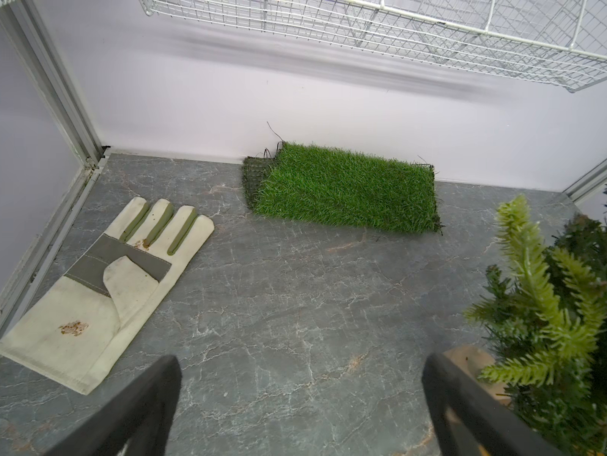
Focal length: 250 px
Give an estimate of the distance between pixel (206, 147) and the glove at pixel (106, 292). Answer: 31.2 centimeters or so.
Give an estimate of the distance between the turf at pixel (347, 189) and pixel (459, 393). Answer: 42.9 centimeters or so.
Give an estimate of the distance between pixel (183, 33) and pixel (435, 130). Answer: 49.7 centimeters or so.
Give an estimate of the distance between pixel (424, 289) and pixel (231, 41). Answer: 49.1 centimeters or so.
Depth reading at the glove at pixel (106, 292)? Answer: Close to 33.3 centimeters.
In this picture, how far from the camera is the turf at pixel (347, 189)? Answer: I'd say 48.9 centimeters.
Pixel (231, 41) or pixel (435, 130), farther from camera? Answer: Pixel (435, 130), by depth.
Estimate the distance between the camera and pixel (206, 147). Answer: 52.6 centimeters, roughly.
